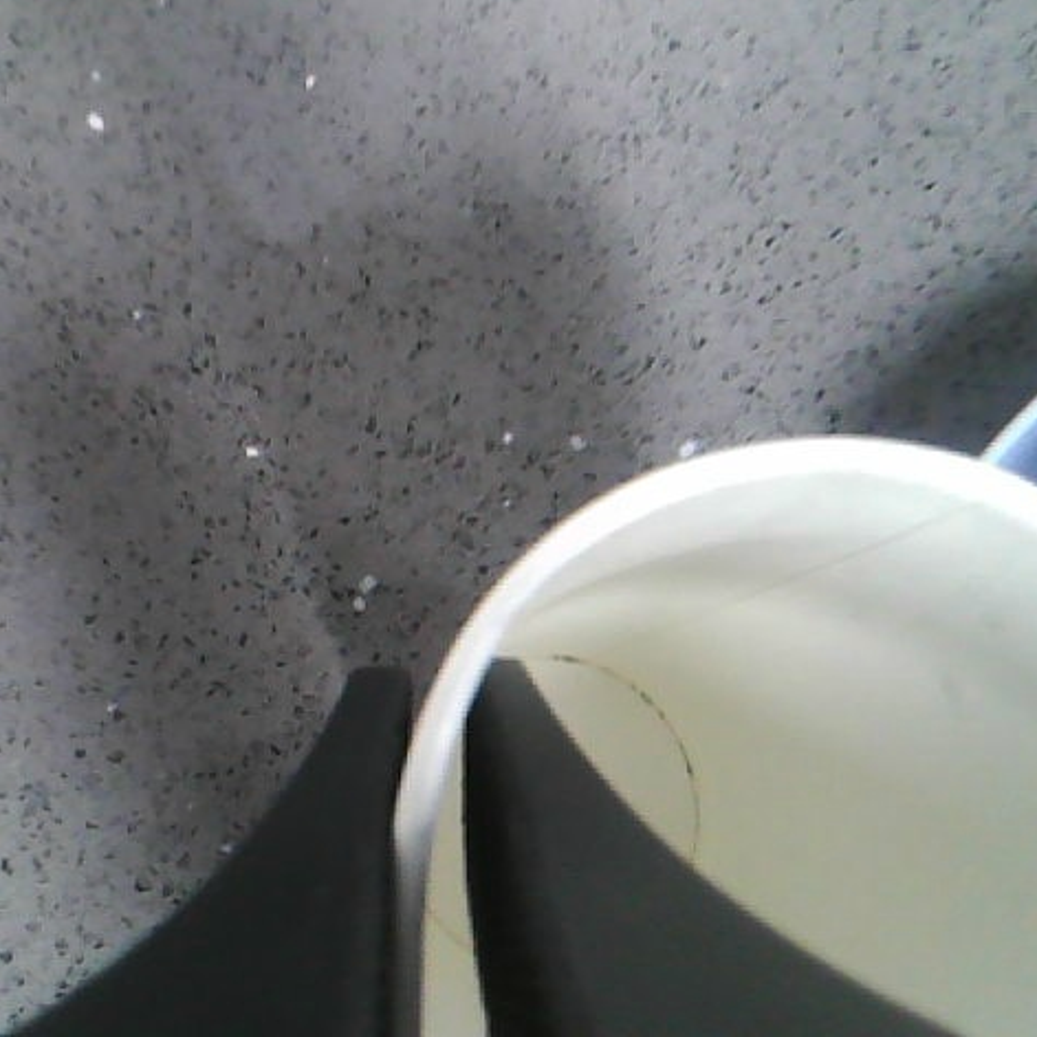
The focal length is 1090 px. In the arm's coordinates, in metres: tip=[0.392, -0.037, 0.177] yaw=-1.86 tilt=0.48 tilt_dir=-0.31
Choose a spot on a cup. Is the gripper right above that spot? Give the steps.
Cup: at (859, 668)
Going straight down, the gripper lands at: (439, 736)
Offset right in the picture: about 0.053 m
Offset up in the picture: about 0.007 m
Picture right, in the arm's axes = (cos(yaw), sin(yaw)) = (cos(-1.86), sin(-1.86)) = (-0.285, -0.958)
Picture up, in the arm's axes = (-sin(yaw), cos(yaw)) = (0.958, -0.285)
Move = offset right * picture right + offset up * picture up = 0.053 * (-0.285, -0.958) + 0.007 * (0.958, -0.285) = (-0.008, -0.053) m
Target = tip + move = (0.392, -0.037) + (-0.008, -0.053) = (0.384, -0.090) m
Length of the move = sqrt((-0.008)^2 + (-0.053)^2) = 0.054 m
Lined up (within 0.02 m)? 0.054 >= 0.02, so no
